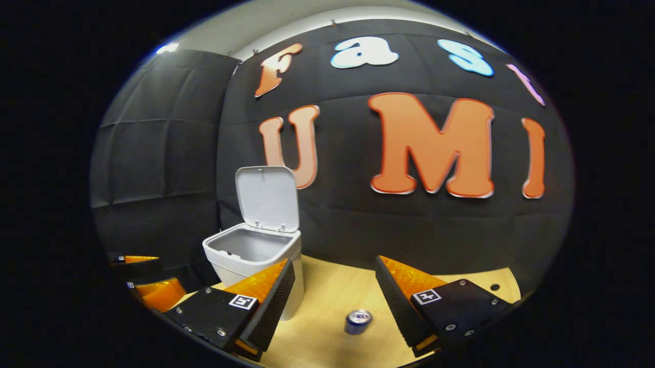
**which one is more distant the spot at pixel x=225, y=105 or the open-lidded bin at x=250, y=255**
Probably the spot at pixel x=225, y=105.

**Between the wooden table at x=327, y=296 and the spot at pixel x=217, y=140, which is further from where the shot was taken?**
The spot at pixel x=217, y=140 lies farther out.

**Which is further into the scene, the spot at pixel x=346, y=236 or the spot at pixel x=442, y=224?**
It would be the spot at pixel x=346, y=236.

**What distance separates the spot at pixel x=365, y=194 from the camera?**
Approximately 0.475 metres.

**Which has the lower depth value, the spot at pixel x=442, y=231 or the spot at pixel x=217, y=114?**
Looks like the spot at pixel x=442, y=231.

